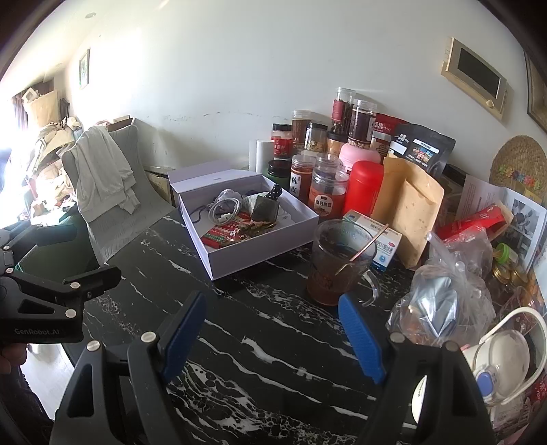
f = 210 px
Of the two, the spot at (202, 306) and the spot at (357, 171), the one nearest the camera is the spot at (202, 306).
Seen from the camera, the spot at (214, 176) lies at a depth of 0.587m.
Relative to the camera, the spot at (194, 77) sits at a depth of 0.637m.
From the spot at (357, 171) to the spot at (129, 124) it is 1.232m.
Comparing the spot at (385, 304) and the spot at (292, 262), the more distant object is the spot at (292, 262).
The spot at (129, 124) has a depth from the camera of 0.884m.
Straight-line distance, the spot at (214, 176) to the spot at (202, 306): 0.546m.
